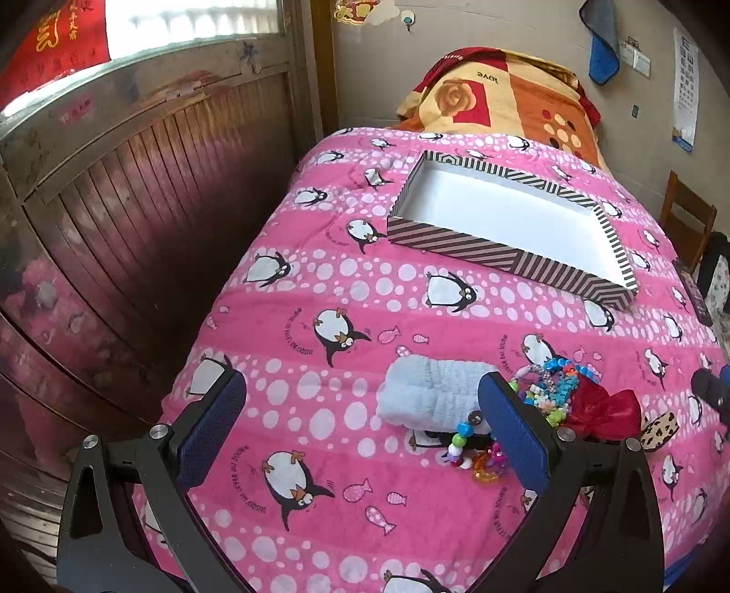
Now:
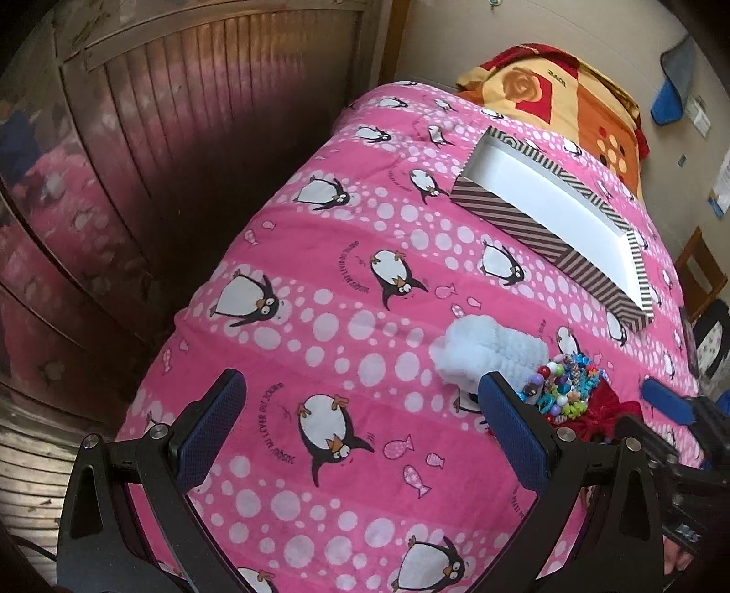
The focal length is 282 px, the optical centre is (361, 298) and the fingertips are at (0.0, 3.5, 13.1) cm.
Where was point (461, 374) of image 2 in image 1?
[398, 417]
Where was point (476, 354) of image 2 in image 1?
[406, 395]
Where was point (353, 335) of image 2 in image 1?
[302, 395]
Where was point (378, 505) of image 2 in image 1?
[347, 544]
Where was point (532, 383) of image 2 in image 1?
[476, 411]
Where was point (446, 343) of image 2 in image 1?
[383, 389]
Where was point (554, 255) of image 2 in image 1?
[507, 263]
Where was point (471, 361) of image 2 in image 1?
[401, 403]
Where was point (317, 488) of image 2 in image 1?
[289, 533]
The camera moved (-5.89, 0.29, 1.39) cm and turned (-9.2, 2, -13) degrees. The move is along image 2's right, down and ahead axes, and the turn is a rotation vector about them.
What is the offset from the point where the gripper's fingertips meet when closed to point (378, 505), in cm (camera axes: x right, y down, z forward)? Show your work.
Same point in image 1: (347, 544)
Lens distortion: too large to triangulate
Depth ≈ 14.1 cm
Right of the camera ≈ 1.1 cm
Down from the camera ≈ 12.9 cm
Offset = (right, down, depth) - fingertips = (1.1, 12.9, 14.1) - (0.0, 3.5, 13.1) = (1.1, 9.4, 1.0) cm
If I closed now, would that point be between the fingertips? no
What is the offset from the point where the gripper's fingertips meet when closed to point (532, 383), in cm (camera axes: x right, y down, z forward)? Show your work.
Same point in image 1: (476, 411)
Lens distortion: too large to triangulate
Depth ≈ 15.0 cm
Right of the camera ≈ 10.9 cm
Down from the camera ≈ 5.4 cm
Offset = (right, down, depth) - fingertips = (10.9, 5.4, 15.0) - (0.0, 3.5, 13.1) = (10.9, 1.9, 1.9) cm
If I closed now, would that point be between the fingertips? no
